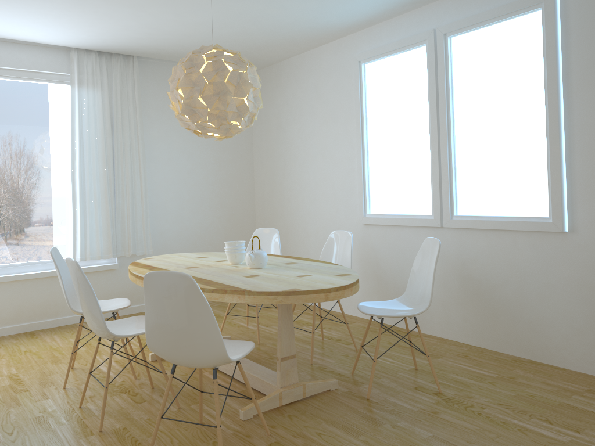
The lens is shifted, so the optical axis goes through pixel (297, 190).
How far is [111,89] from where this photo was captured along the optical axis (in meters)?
5.29

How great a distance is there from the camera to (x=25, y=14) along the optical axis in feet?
13.4

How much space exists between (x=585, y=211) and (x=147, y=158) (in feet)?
13.6

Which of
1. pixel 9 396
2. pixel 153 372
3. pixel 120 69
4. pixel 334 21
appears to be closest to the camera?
pixel 9 396

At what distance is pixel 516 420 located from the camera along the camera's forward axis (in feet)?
8.71

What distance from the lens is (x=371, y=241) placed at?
476 cm

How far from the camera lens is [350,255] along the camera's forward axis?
3.92 m

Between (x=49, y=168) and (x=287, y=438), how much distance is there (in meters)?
3.74

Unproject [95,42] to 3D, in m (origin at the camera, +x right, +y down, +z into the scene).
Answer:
(-1.92, -1.41, 4.86)

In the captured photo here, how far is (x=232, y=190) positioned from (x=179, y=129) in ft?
3.14

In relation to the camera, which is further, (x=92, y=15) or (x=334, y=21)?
(x=334, y=21)

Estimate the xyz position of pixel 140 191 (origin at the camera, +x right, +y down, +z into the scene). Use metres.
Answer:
(-1.66, 0.01, 5.42)

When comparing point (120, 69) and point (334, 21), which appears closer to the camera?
point (334, 21)

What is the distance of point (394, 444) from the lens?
8.03ft

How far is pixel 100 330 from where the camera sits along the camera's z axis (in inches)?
109

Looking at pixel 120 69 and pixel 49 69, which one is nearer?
pixel 49 69

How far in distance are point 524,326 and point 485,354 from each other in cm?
35

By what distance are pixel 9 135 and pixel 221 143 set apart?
2.19m

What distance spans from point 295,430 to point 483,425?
3.13 ft

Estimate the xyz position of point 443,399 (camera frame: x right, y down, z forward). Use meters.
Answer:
(0.83, 1.20, 2.94)

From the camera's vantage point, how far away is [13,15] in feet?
13.5

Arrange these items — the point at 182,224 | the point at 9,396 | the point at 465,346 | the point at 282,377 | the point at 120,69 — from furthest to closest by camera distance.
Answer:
1. the point at 182,224
2. the point at 120,69
3. the point at 465,346
4. the point at 9,396
5. the point at 282,377

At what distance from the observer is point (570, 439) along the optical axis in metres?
2.43
